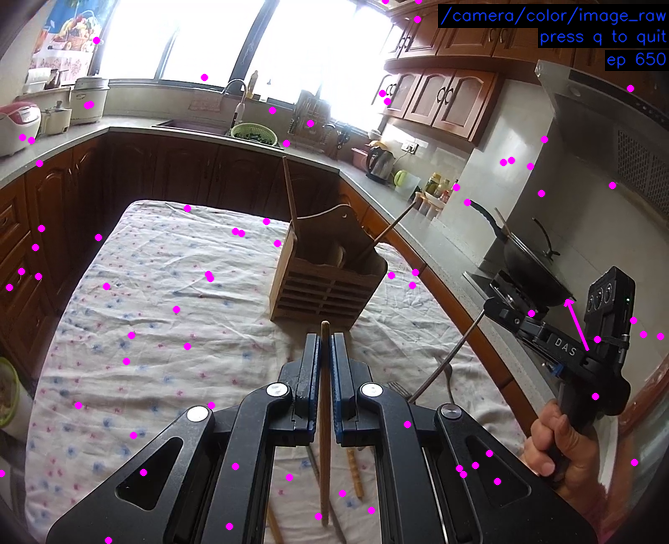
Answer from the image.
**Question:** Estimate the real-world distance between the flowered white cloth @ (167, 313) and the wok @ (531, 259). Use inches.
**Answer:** 34.5

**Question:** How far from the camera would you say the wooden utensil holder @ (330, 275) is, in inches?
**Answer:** 14.2

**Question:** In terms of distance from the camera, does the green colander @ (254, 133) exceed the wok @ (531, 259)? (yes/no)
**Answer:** Yes.

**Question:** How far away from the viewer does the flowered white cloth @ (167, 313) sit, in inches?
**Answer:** 12.5

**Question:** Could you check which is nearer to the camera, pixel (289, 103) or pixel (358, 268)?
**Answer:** pixel (358, 268)

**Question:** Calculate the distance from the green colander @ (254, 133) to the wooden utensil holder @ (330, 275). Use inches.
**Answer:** 59.4

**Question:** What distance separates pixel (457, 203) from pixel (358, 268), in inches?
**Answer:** 35.9

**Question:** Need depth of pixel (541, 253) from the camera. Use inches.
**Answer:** 24.5

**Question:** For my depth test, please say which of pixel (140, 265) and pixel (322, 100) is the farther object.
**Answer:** pixel (322, 100)

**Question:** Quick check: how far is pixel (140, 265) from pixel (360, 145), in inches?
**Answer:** 76.4

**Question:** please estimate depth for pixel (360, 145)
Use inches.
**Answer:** 74.3

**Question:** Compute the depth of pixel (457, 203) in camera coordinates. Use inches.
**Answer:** 41.2

